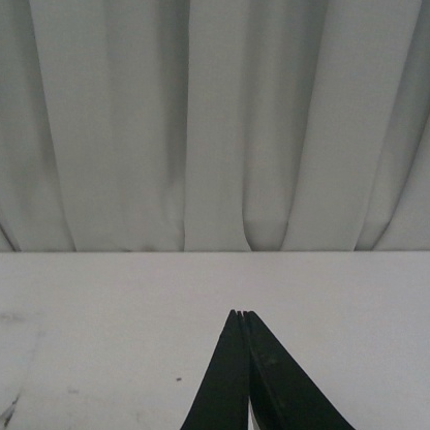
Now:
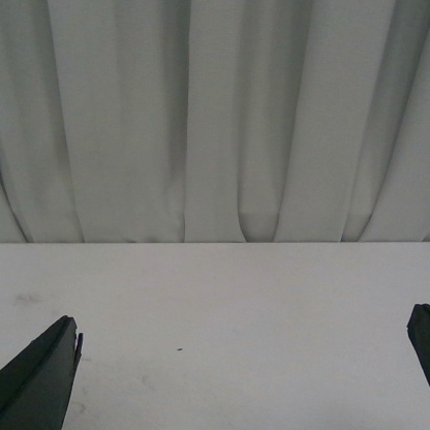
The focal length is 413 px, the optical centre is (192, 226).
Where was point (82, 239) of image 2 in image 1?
[73, 247]
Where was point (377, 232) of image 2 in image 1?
[395, 240]
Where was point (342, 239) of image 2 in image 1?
[356, 248]
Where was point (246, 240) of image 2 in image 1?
[251, 249]
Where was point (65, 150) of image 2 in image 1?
[51, 153]
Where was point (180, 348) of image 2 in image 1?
[179, 378]
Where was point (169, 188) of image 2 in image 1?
[166, 194]
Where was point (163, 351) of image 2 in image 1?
[160, 382]
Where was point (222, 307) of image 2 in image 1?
hidden
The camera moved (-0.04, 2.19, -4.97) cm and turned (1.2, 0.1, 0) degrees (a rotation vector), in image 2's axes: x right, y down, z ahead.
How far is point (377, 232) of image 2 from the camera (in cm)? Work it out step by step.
Same point in image 1: (395, 240)
Lens distortion: small
Without the rotation = (395, 240) rotated by (-1.2, -0.1, 0) degrees = (394, 249)
Shift in x = 394 - 377 = 17 px
Pixels from centre = 394 - 192 = 202 px
Depth = (focal length * move right - pixels from centre * move ahead) / shift = (413 * (-0.04) - 202 * (-4.97)) / 17 = (-16.52 - (-1003.94)) / 17 = 987.42 / 17 = 58.1 cm
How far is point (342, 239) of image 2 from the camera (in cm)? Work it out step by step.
Same point in image 1: (356, 248)
Lens distortion: small
Without the rotation = (356, 248) rotated by (-1.2, -0.1, 0) degrees = (355, 257)
Shift in y = 257 - 239 = 18 px
Pixels from centre = 257 - 226 = 31 px
Depth = (focal length * move down - pixels from centre * move ahead) / shift = (413 * 2.19 - 31 * (-4.97)) / 18 = (904.47 - (-154.07)) / 18 = 1058.54 / 18 = 58.8 cm
